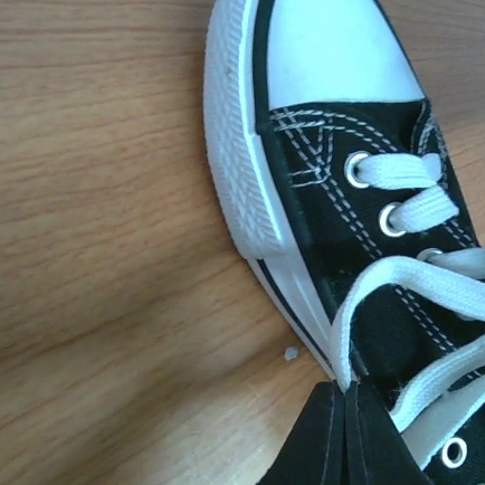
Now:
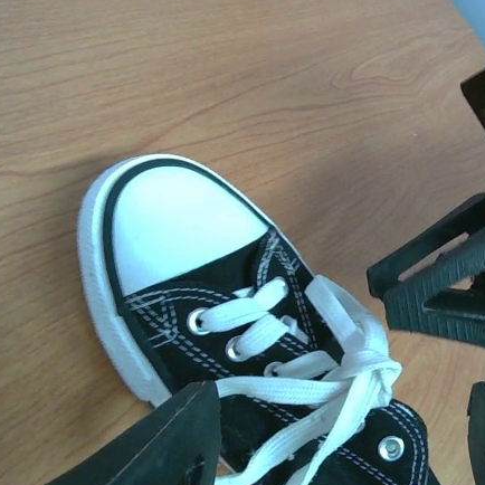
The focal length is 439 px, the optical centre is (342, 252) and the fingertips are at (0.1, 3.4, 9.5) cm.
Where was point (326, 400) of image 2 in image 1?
out of view
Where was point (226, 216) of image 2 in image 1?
[391, 59]
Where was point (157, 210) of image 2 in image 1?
[325, 15]
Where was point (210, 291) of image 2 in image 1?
[379, 133]
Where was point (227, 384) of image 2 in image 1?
[395, 265]
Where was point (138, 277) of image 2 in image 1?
[294, 88]
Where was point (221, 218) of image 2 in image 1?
[387, 59]
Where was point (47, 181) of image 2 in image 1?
out of view
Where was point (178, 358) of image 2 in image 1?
[322, 208]
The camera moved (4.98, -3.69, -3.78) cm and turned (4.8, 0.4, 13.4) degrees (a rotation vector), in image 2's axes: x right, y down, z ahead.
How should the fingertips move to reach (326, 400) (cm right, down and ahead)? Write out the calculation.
In image 1: out of view, so can't triangulate
Estimated depth ≈ 14.9 cm
Right of the camera = (x − centre x) × depth / focal length = (326 − 342) × 14.9 / 439 = -0.5 cm
Down from the camera = (y − centre y) × depth / focal length = (400 − 252) × 14.9 / 439 = 5.0 cm
From the fingertips = (right, down, depth) − fingertips = (-0.5, 5.0, 14.9) − (0.1, 3.4, 9.5) = (-0.6, 1.6, 5.4) cm
Between the fingers? no
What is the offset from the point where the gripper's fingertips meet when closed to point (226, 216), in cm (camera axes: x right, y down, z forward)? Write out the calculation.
In image 1: (391, 59)
Lens distortion: small
Corrected for the turn = (391, 59) rotated by (-4.8, -0.4, -13.4) degrees = (346, 96)
Disparity in x = 346 − 226 = 120 px
Pixels from centre = 346 − 342 = 4 px
Depth = (focal length × move right − pixels from centre × move ahead) / disparity = (439 × 4.98 − 4 × (-3.78)) / 120 = (2186.22 − (-15.12)) / 120 = 2201.34 / 120 = 18.3 cm
Right of the camera = (x − centre x) × depth / focal length = (226 − 342) × 18.3 / 439 = -4.8 cm
Down from the camera = (y − centre y) × depth / focal length = (216 − 252) × 18.3 / 439 = -1.5 cm
From the fingertips = (right, down, depth) − fingertips = (-4.8, -1.5, 18.3) − (0.1, 3.4, 9.5) = (-4.9, -4.9, 8.8) cm
Between the fingers? no
